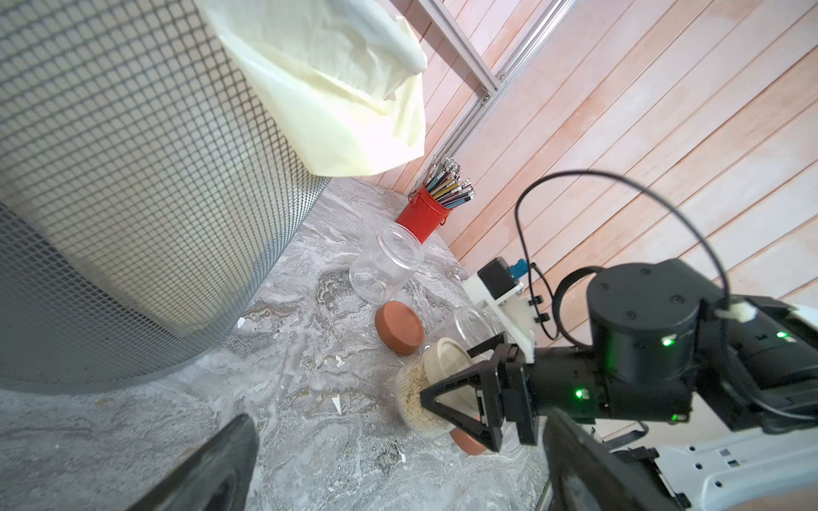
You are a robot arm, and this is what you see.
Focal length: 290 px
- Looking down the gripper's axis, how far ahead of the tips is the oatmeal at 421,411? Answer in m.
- 0.134 m in the pointing direction.
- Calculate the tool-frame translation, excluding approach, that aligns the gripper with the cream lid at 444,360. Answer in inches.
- The sideways and vertical offset from the gripper's axis to the cream lid at 444,360 is 1.8 in to the right and 5.3 in down.
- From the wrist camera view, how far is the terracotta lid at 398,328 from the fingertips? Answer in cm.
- About 32.5 cm straight-line.
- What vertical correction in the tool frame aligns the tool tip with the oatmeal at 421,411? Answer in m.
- For the arm to point straight at the oatmeal at 421,411, its up/down shift in the gripper frame is 0.171 m down.
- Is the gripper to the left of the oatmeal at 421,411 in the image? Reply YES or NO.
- YES.
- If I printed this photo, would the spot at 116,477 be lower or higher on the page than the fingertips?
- In the photo, the spot at 116,477 appears lower than the fingertips.
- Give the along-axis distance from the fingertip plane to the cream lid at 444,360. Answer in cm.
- 16.1 cm from the fingertips.
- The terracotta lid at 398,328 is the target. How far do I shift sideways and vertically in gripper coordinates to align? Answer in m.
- Move 0.005 m to the left and 0.182 m down.
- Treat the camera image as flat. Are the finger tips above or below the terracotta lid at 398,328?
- The finger tips appear below the terracotta lid at 398,328 in the camera image.
